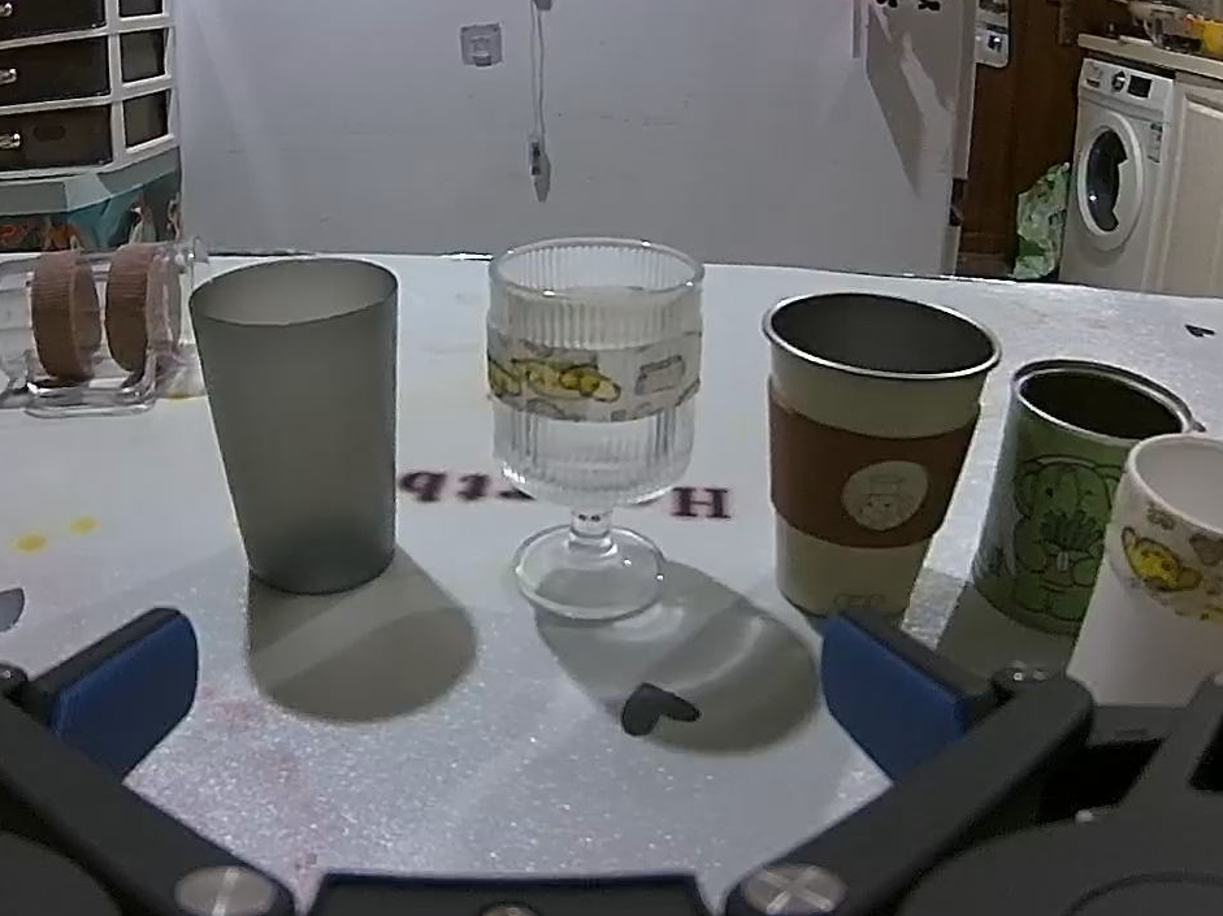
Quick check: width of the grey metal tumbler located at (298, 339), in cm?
6.6

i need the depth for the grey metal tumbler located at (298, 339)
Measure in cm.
31.0

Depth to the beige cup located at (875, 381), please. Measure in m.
0.285

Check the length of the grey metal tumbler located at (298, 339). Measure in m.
0.127

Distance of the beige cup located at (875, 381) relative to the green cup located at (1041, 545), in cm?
10.3

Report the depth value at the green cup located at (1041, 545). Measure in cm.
31.1

